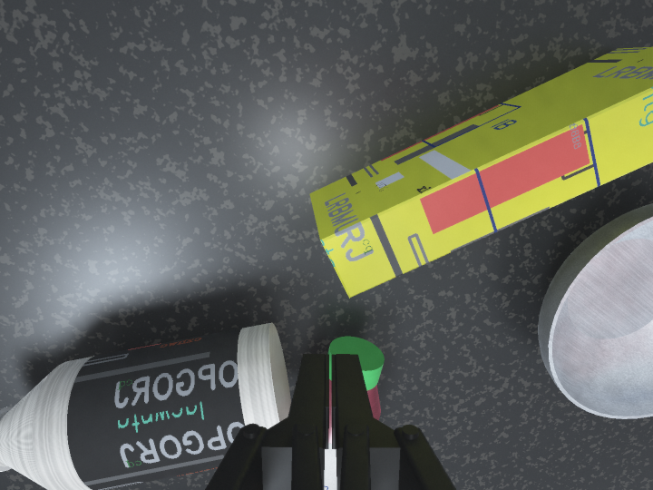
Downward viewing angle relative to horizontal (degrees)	67
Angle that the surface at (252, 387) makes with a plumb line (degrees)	48
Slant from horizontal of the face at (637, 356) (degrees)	31
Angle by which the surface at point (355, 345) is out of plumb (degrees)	0
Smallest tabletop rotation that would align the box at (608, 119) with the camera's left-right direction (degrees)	24
